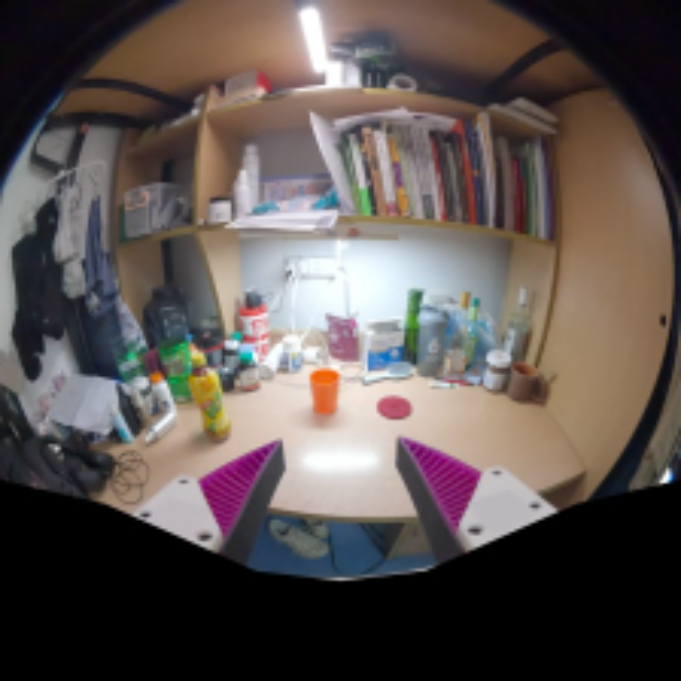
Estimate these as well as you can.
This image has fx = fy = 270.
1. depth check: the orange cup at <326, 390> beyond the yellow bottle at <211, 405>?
Yes
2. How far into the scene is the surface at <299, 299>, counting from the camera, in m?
Around 1.035 metres.
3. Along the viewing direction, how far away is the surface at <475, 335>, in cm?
Estimated at 75.9 centimetres.
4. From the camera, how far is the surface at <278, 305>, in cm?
I'd estimate 103.2 centimetres.
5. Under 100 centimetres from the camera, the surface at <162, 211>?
Yes
